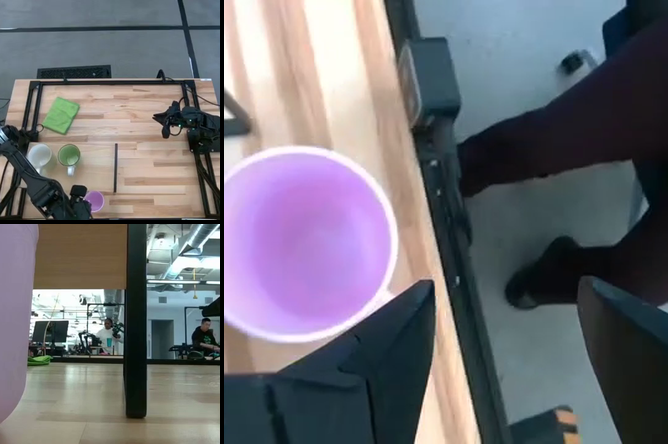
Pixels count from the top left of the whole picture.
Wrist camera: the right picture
Which way should I jog the tool to line it up with the purple mug at [293, 242], left or right?
[A] left [B] right
A

How far should the end effector advance along its axis to be level with the purple mug at [293, 242]?
[A] 4.0cm [B] 7.3cm [C] 13.6cm
C

